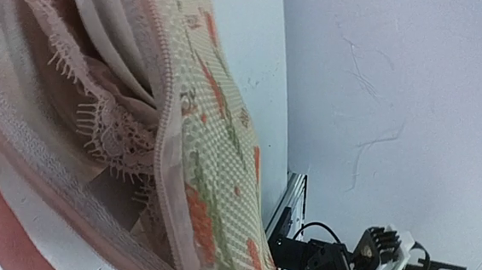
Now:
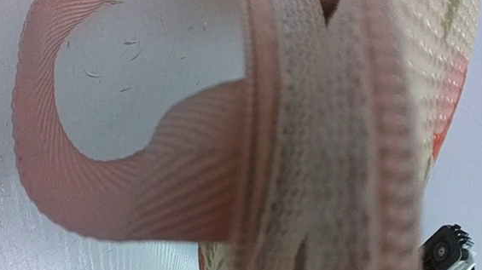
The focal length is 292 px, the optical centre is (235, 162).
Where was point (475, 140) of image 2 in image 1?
[469, 58]
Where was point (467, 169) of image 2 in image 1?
[469, 92]
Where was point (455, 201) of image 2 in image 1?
[465, 128]
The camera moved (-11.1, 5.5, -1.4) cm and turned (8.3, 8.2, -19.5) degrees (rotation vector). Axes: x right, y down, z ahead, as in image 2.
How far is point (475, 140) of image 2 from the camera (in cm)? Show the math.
Match in image 1: (469, 58)
Lens distortion: too large to triangulate
Estimated depth ≈ 44.2 cm
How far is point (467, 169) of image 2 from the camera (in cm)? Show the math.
Match in image 1: (469, 92)
Lens distortion: too large to triangulate
Estimated depth ≈ 46.3 cm
